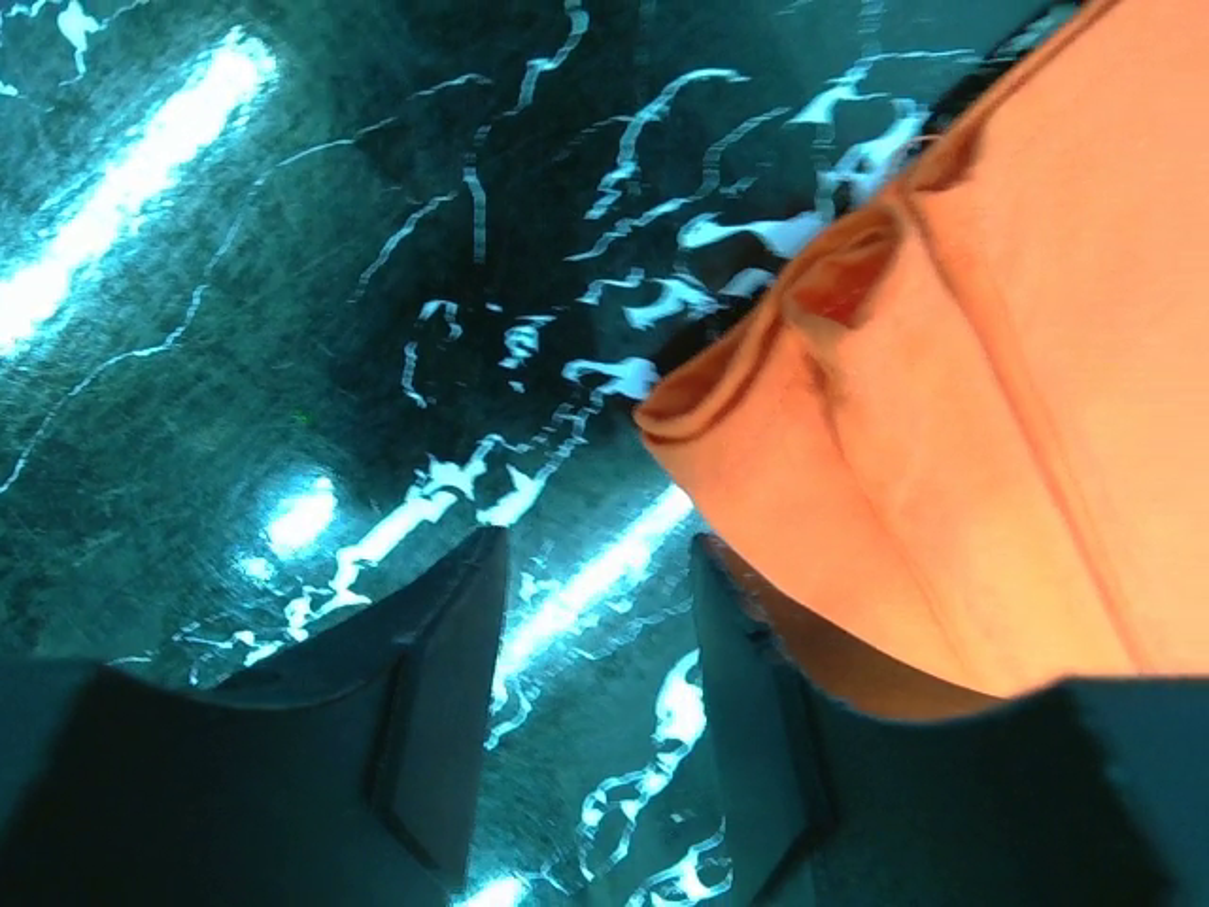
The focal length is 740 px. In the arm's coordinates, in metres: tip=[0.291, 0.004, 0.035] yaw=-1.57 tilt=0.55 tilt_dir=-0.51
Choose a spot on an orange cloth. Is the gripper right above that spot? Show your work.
Orange cloth: at (947, 435)
Spot straight below the gripper: (567, 500)
Offset right in the picture ~ 0.089 m
Offset up in the picture ~ 0.015 m
Picture right, in the arm's axes = (cos(yaw), sin(yaw)) = (cos(-1.57), sin(-1.57)) = (0.001, -1.000)
Picture up, in the arm's axes = (-sin(yaw), cos(yaw)) = (1.000, 0.001)
Move = offset right * picture right + offset up * picture up = 0.089 * (0.001, -1.000) + 0.015 * (1.000, 0.001) = (0.015, -0.089) m
Target = tip + move = (0.291, 0.004) + (0.015, -0.089) = (0.306, -0.085) m
Distance to move = sqrt(0.015**2 + (-0.089)**2) = 0.090 m
Lined up (within 0.02 m)? 0.090 >= 0.02, so no
